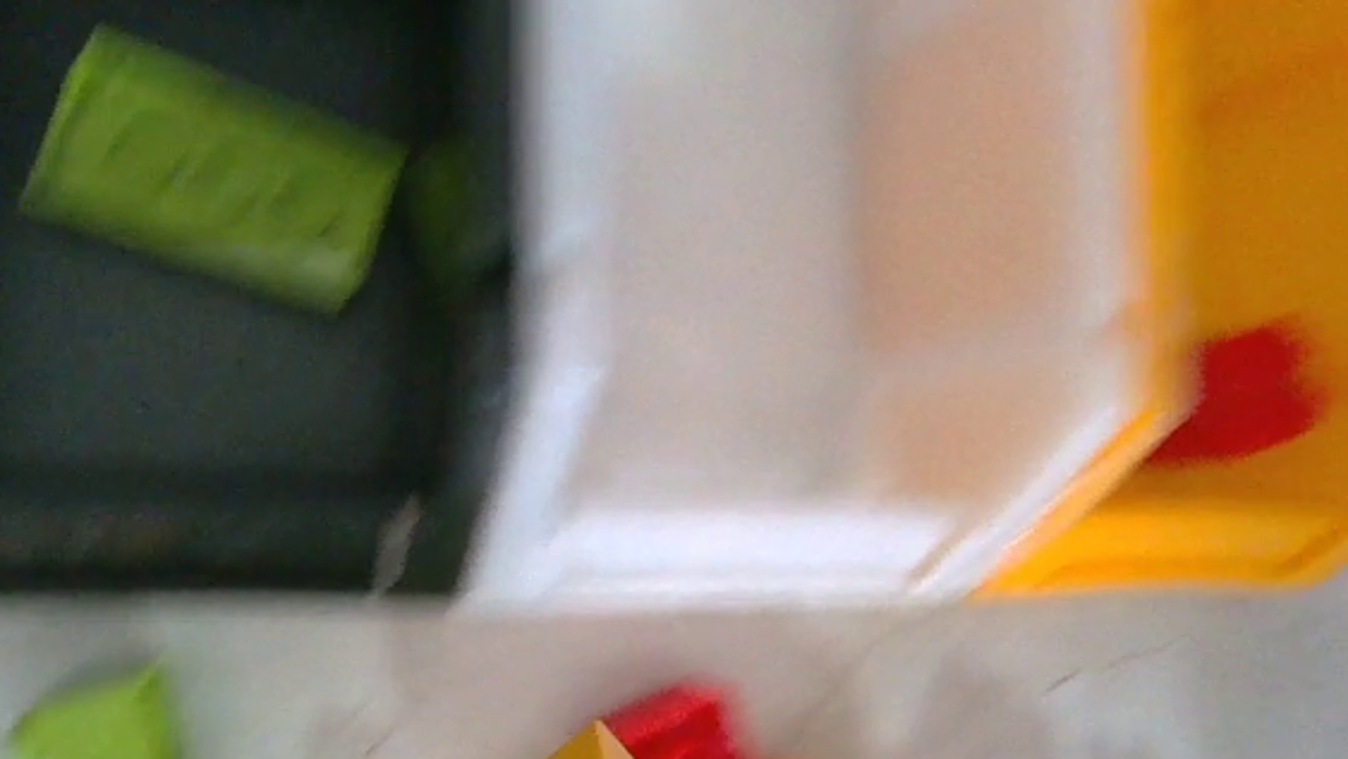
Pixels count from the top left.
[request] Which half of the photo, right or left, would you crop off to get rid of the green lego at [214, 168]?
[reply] Left.
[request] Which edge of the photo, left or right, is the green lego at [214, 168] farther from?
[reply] Right.
